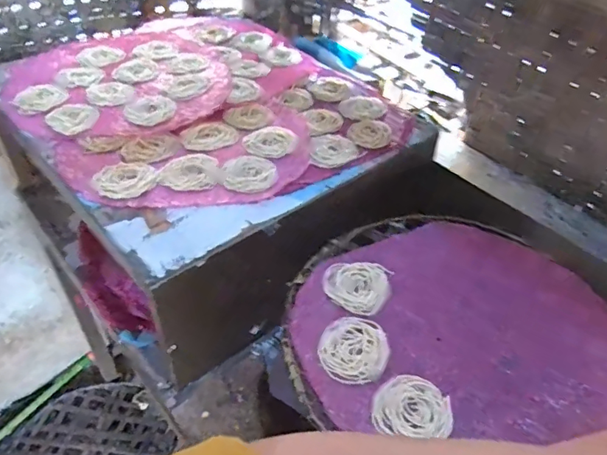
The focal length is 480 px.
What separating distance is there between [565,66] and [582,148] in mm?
146

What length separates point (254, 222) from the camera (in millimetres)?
622

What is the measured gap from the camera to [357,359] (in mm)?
508

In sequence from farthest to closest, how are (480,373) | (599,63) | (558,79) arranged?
1. (558,79)
2. (599,63)
3. (480,373)

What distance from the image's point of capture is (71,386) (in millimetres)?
1462

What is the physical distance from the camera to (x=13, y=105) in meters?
0.760

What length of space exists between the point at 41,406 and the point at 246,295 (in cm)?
102.2

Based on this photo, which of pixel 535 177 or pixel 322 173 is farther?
pixel 535 177

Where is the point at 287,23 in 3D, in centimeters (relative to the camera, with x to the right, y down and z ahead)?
(-4.0, -54.2, 129.2)

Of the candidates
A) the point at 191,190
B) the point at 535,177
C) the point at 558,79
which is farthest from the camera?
the point at 535,177

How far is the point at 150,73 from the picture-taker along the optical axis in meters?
0.855

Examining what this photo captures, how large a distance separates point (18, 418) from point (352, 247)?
4.145 feet

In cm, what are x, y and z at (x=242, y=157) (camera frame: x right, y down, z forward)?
(-8.6, -10.0, 70.1)

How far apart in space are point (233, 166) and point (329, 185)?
13.8cm

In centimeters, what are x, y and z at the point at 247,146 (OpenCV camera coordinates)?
(-8.1, -11.8, 71.5)

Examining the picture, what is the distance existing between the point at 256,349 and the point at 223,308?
0.263ft

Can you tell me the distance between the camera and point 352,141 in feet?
2.470

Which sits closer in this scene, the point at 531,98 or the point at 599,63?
the point at 599,63

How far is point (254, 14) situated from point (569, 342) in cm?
108.5

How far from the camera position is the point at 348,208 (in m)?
0.753

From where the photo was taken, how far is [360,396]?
48.0 cm

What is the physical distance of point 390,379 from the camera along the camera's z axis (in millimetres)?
494
